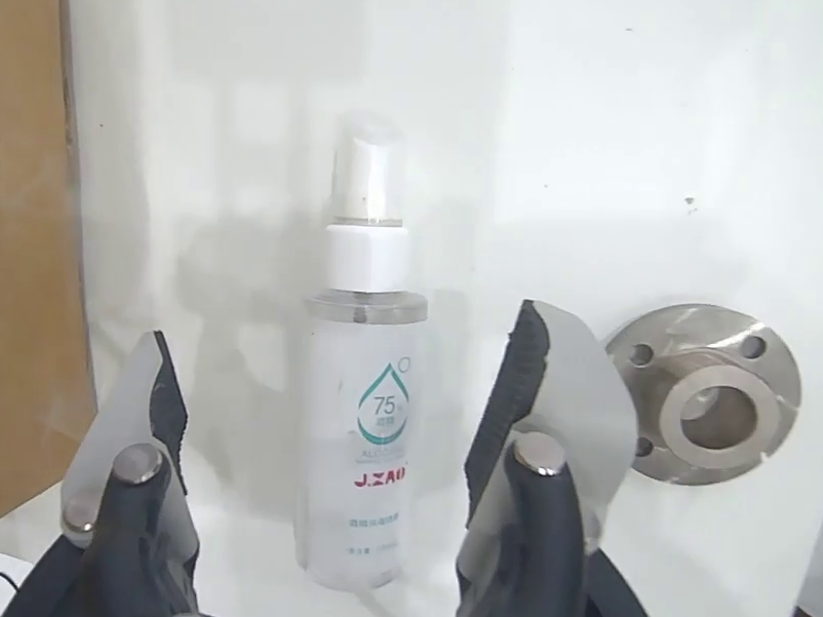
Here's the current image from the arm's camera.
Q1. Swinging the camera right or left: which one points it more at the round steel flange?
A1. right

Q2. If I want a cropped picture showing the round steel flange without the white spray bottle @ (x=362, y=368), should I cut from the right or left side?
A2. left

